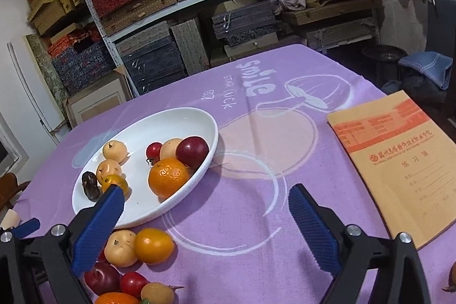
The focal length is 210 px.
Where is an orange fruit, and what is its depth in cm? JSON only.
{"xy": [168, 174], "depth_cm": 22.5}
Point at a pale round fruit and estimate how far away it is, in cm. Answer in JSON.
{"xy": [115, 149], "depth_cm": 34.2}
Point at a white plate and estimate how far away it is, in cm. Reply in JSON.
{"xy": [179, 122], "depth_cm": 37.7}
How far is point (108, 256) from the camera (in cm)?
17.3
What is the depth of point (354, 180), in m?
0.172
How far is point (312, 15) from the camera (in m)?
0.986
